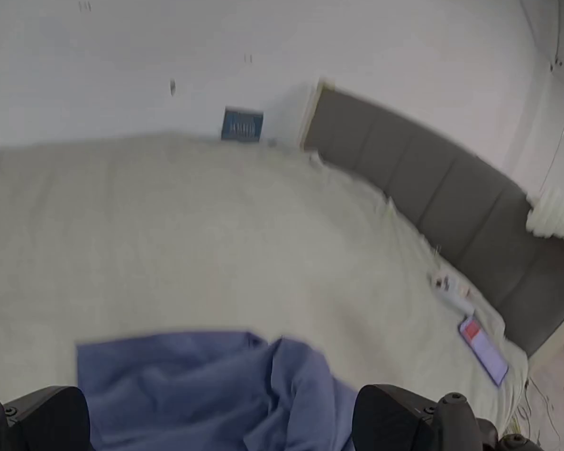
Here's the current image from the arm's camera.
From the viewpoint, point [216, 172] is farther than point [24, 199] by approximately 13 in.
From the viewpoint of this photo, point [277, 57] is 39 in away.
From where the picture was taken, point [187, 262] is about 15 in away.
